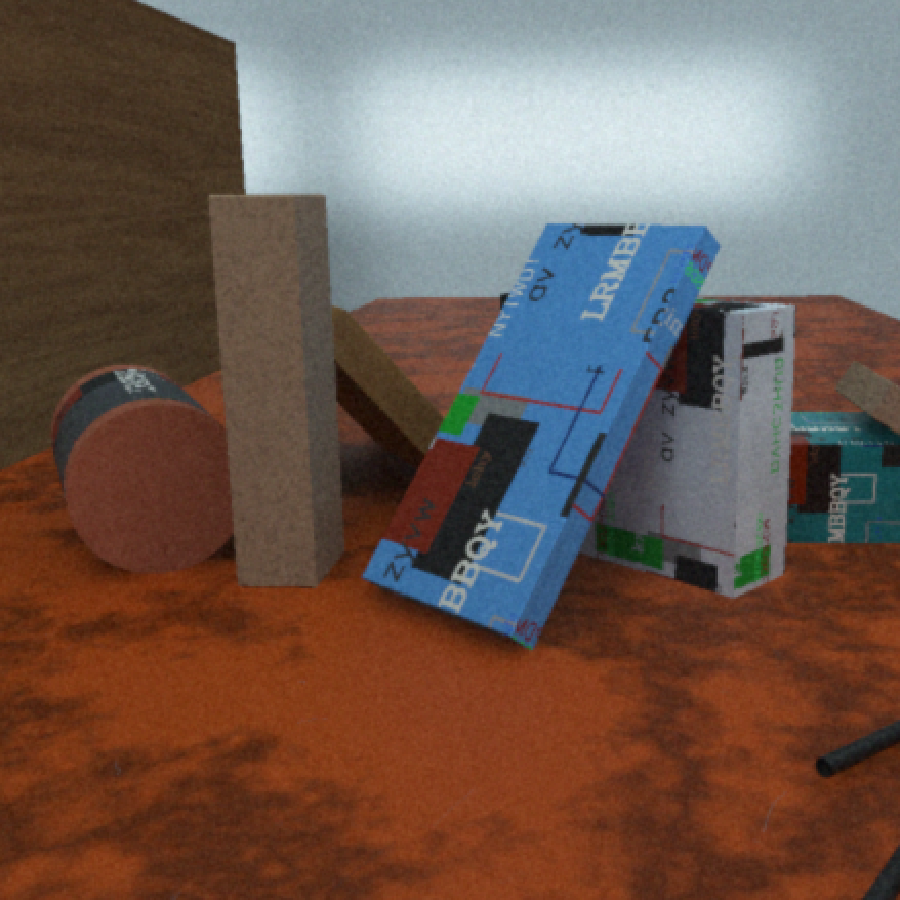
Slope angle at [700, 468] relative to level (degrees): 90
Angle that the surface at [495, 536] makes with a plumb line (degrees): 39
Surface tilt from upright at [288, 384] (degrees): 0
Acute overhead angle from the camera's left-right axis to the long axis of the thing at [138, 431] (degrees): 68
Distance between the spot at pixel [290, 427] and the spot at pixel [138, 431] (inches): 2.5
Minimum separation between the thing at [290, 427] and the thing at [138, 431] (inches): 0.2
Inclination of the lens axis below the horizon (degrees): 13
